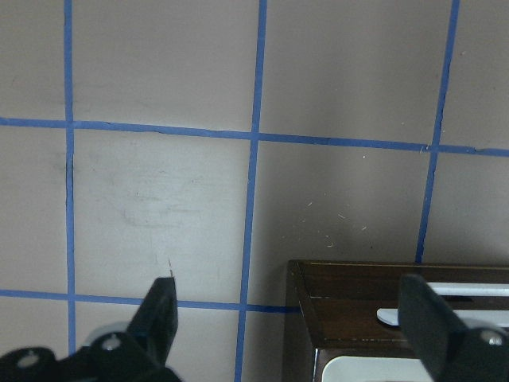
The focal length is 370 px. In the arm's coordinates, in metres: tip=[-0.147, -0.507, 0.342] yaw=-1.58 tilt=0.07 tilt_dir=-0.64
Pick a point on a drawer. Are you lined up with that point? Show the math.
Drawer: at (357, 298)
Going straight down, the gripper lands at: (265, 181)
Offset right in the picture ≈ 0.097 m
Offset up in the picture ≈ -0.120 m
Picture right, in the arm's axes = (cos(yaw), sin(yaw)) = (cos(-1.58), sin(-1.58)) = (-0.009, -1.000)
Picture up, in the arm's axes = (-sin(yaw), cos(yaw)) = (1.000, -0.009)
Move = offset right × picture right + offset up × picture up = 0.097 × (-0.009, -1.000) + (-0.120) × (1.000, -0.009) = (-0.121, -0.096) m
Goal = tip + move = (-0.147, -0.507) + (-0.121, -0.096) = (-0.268, -0.603) m
Length of the move = √((-0.121)² + (-0.096)²) = 0.154 m
Lined up (within 0.02 m)? 0.154 ≥ 0.02, so no
